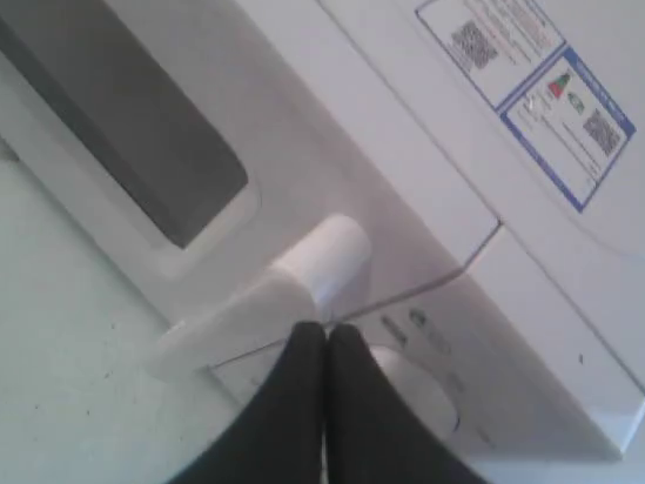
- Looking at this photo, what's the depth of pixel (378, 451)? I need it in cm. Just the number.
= 7
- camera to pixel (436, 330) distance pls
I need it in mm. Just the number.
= 187
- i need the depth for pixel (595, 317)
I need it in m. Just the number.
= 0.18
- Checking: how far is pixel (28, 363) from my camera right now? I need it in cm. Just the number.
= 34
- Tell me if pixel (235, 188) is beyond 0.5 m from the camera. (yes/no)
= no
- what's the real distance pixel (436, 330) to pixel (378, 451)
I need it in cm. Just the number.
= 12
